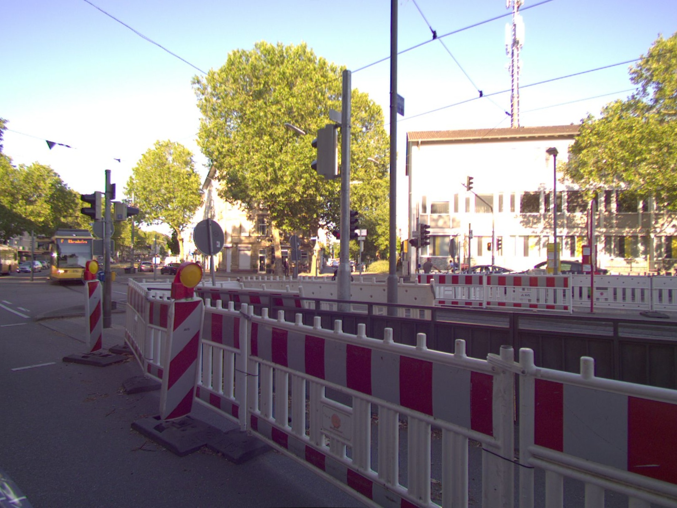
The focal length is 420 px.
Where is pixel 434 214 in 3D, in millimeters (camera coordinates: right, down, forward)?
(8603, -3457, 38332)

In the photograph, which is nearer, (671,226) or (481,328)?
(481,328)

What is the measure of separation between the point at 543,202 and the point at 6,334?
38208mm

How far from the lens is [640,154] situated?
26803mm

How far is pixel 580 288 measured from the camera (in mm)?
12408

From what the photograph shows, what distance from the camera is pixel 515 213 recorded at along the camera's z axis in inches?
1472

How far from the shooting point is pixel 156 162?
58964 millimetres

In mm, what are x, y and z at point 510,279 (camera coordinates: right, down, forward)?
(4649, 677, 11724)

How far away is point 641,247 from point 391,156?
4011 cm

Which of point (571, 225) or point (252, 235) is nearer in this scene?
point (571, 225)

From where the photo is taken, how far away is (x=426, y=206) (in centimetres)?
3844

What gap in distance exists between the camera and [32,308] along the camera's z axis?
12358 millimetres

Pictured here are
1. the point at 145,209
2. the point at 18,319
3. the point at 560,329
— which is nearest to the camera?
the point at 560,329

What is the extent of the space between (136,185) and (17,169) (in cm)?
2466

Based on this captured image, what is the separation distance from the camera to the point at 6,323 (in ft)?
30.6

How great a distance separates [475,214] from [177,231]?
45.5 metres

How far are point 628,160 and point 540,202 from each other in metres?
9.97

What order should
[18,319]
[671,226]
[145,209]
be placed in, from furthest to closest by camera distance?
[145,209]
[671,226]
[18,319]

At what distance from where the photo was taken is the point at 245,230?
174 feet

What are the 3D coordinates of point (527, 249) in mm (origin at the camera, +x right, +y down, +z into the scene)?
(16446, -370, 37714)

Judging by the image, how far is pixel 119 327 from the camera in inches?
353

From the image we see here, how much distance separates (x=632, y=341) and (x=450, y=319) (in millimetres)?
3901

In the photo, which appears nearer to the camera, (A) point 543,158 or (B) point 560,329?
(B) point 560,329
